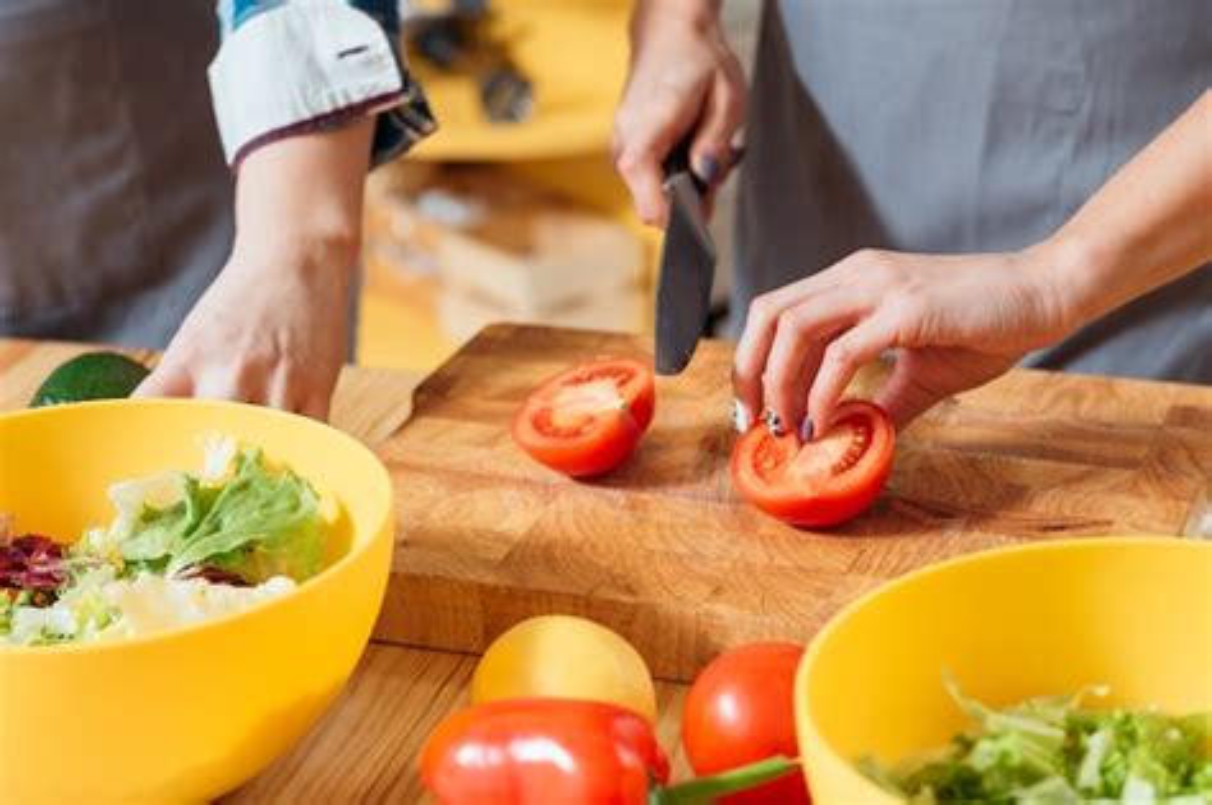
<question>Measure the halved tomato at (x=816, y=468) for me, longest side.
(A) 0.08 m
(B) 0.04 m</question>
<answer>(A)</answer>
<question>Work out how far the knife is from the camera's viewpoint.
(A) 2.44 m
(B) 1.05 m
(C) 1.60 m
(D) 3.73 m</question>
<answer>(C)</answer>
